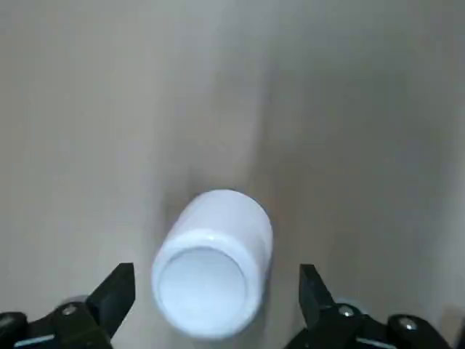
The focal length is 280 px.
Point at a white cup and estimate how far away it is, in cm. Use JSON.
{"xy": [211, 267], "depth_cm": 13.4}
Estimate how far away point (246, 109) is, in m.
0.214
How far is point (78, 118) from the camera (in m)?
0.225
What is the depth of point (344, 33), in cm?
20.3
